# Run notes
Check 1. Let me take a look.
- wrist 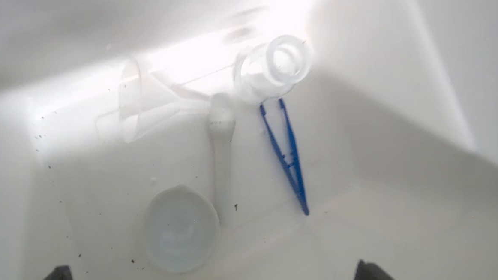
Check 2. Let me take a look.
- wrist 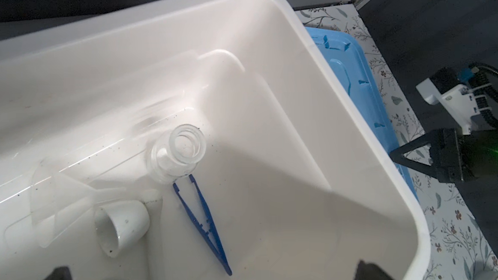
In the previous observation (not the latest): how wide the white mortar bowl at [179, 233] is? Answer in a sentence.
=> The white mortar bowl at [179, 233] measures 0.068 m across.
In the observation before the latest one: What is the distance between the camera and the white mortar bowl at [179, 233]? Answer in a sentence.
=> The z-distance from the camera to the white mortar bowl at [179, 233] is 0.259 m.
